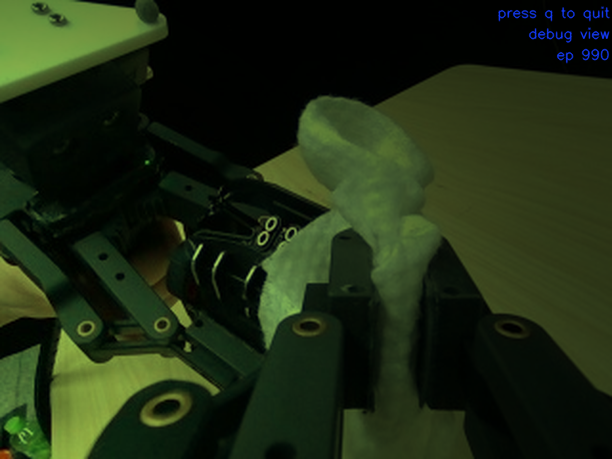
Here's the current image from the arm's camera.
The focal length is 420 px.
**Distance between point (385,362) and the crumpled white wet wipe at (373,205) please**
Somewhere around 3.4 cm.

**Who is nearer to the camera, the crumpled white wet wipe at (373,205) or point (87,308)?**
Pretty sure it's the crumpled white wet wipe at (373,205).

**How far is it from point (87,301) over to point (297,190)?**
Best guess: 31.1 cm.

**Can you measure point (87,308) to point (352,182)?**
9.9 cm

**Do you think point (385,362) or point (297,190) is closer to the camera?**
Point (385,362) is closest.

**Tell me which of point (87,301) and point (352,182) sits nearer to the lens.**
Should be point (352,182).

